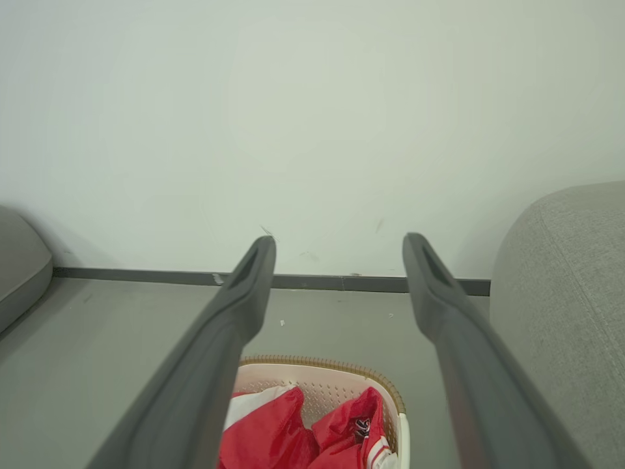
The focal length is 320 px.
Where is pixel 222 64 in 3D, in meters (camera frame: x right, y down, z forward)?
(-0.140, -0.266, 0.522)

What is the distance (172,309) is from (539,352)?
0.74 metres

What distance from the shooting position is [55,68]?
602mm

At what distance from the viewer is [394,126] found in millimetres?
507

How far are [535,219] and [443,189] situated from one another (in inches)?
7.68

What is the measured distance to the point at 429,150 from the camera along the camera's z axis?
51.3 centimetres

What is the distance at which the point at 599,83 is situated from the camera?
1.323ft

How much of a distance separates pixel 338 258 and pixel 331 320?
5.80 inches

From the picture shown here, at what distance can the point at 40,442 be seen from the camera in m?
0.51

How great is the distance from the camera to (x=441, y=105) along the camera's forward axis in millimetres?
473

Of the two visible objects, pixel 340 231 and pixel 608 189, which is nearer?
pixel 608 189

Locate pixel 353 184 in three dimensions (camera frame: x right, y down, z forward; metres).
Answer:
(0.074, -0.090, 0.583)

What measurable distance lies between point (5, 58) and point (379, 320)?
35.40 inches

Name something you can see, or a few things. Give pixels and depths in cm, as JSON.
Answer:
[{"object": "basket", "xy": [321, 378], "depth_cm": 45.1}]

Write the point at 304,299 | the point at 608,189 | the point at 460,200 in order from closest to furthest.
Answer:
1. the point at 608,189
2. the point at 460,200
3. the point at 304,299

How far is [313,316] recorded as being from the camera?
2.430ft

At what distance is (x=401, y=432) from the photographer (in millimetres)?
345
